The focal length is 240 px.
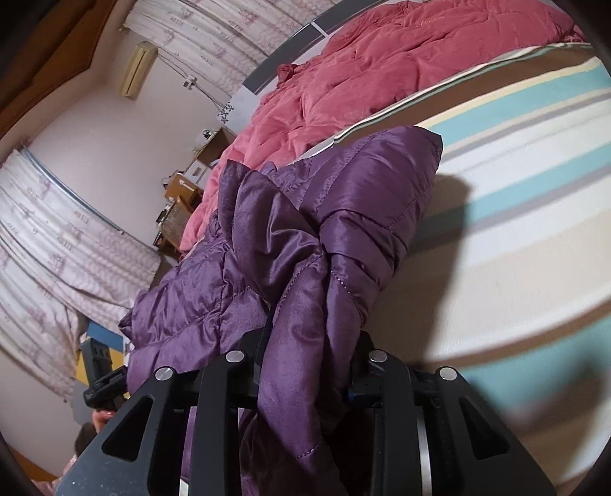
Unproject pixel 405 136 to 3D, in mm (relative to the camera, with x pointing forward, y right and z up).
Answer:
(121, 61, 73)

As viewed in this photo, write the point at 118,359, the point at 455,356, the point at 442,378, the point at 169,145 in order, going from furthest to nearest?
the point at 169,145 > the point at 118,359 > the point at 455,356 > the point at 442,378

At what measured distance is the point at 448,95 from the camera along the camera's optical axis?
7.02 inches

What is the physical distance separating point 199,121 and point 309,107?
94.80 inches

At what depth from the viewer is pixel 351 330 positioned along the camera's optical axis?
82 mm

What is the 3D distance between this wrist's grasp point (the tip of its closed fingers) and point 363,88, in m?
0.467

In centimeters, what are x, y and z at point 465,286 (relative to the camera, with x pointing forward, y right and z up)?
(10.4, 8.5, -1.6)

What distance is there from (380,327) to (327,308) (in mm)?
60

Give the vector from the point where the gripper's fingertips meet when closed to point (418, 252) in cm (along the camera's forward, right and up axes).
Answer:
(0.7, 6.9, 3.8)

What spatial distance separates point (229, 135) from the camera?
238.4 centimetres

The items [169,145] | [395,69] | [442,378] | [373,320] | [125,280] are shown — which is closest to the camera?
[442,378]

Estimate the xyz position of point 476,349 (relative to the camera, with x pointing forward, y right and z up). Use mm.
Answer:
(84, 81, -45)

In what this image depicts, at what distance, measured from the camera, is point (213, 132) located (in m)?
2.342

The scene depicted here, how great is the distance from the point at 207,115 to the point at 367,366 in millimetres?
2922

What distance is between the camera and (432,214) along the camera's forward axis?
14.1 centimetres

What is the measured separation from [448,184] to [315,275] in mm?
125

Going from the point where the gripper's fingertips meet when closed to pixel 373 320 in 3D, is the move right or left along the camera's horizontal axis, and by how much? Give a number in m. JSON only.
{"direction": "right", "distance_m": 0.040}

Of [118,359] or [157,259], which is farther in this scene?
[157,259]

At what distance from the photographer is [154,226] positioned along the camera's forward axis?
196.3 centimetres

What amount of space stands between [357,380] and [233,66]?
257.3cm

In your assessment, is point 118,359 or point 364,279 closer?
point 364,279

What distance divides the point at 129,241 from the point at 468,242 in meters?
2.239

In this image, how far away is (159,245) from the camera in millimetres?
1830

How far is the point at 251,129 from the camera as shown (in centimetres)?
93.3

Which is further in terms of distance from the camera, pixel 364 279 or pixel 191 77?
pixel 191 77

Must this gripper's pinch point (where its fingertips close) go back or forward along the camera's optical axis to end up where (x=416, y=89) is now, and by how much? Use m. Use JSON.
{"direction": "forward", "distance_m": 0.185}

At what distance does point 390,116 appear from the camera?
0.768 ft
